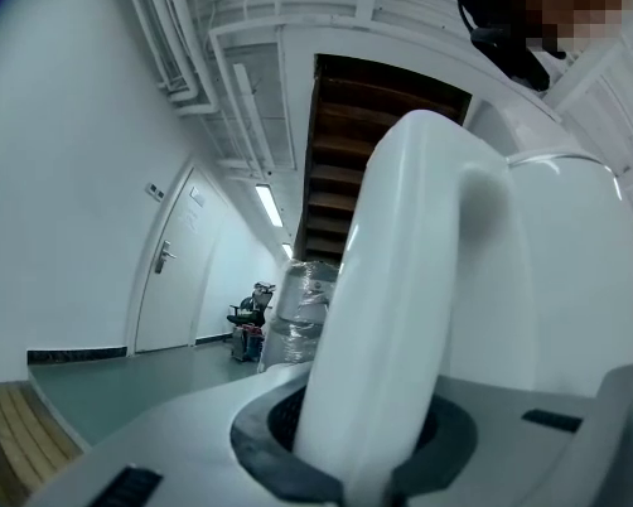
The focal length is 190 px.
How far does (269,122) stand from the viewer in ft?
6.464

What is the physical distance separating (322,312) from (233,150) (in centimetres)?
237.1

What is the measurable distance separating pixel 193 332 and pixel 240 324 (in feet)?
3.300

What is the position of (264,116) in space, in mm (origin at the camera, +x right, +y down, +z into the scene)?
(-627, -1521, 1891)

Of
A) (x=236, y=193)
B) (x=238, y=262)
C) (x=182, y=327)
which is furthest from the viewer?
(x=238, y=262)

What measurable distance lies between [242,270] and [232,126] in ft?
8.745

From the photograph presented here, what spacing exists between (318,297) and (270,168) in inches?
78.52

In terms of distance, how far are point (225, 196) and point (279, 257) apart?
192.5 centimetres

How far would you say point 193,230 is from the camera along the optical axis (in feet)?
7.494

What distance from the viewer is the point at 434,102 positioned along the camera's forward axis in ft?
3.757

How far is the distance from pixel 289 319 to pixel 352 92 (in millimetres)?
1836

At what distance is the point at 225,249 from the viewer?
10.200 ft

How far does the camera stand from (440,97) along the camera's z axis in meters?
1.164

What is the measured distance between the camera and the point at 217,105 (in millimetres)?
1486

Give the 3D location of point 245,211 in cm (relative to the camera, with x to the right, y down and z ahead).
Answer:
(-135.0, -79.4, 353.6)

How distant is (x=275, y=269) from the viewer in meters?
4.379

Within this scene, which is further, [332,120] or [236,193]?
[236,193]

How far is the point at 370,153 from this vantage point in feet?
5.044

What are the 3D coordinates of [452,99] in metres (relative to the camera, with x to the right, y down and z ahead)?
(1.111, -1.388, 1.136)

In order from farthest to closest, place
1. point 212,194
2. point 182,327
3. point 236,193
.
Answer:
point 236,193 > point 212,194 > point 182,327

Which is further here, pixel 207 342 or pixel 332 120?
pixel 207 342

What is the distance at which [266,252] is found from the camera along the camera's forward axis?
4.472 metres

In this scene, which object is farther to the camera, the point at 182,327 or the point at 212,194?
the point at 212,194
